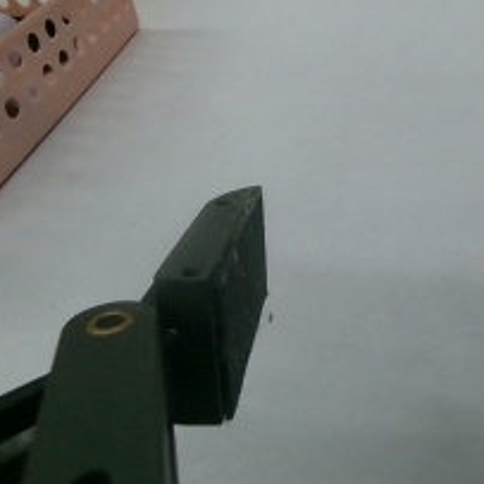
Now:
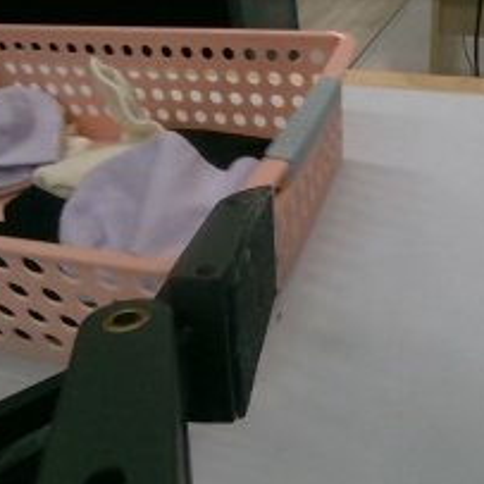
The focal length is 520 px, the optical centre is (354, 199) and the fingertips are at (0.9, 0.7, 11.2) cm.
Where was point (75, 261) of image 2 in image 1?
out of view
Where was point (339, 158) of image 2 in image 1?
[134, 27]
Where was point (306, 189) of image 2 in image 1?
[62, 40]
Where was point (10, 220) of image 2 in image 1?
out of view
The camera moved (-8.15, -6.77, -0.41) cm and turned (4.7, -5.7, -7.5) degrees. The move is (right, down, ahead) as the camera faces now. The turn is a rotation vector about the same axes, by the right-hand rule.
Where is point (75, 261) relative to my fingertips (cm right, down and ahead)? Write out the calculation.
Match in image 1: out of view, so can't triangulate
Depth ≈ 16.6 cm
Right of the camera = (x − centre x) × depth / focal length = (75 − 354) × 16.6 / 520 = -8.9 cm
Down from the camera = (y − centre y) × depth / focal length = (261 − 199) × 16.6 / 520 = 2.0 cm
From the fingertips = (right, down, depth) − fingertips = (-8.9, 2.0, 16.6) − (0.9, 0.7, 11.2) = (-9.8, 1.3, 5.4) cm
Between the fingers? no
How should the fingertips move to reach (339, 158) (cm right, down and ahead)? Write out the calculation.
Match in image 1: (134, 27)
Lens distortion: small
Without the rotation = (134, 27) rotated by (-4.7, 5.7, 7.5) degrees = (217, 56)
Shift in x = 217 − 339 = -122 px
Pixels from centre = 217 − 354 = -137 px
Depth = (focal length × move right − pixels from centre × move ahead) / shift = (520 × (-8.15) − (-137) × (-0.41)) / (-122) = (-4238 − 56.17) / (-122) = -4294.17 / (-122) = 35.2 cm
Right of the camera = (x − centre x) × depth / focal length = (339 − 354) × 35.2 / 520 = -1.0 cm
Down from the camera = (y − centre y) × depth / focal length = (158 − 199) × 35.2 / 520 = -2.8 cm
From the fingertips = (right, down, depth) − fingertips = (-1.0, -2.8, 35.2) − (0.9, 0.7, 11.2) = (-1.9, -3.5, 24.0) cm
Between the fingers? no
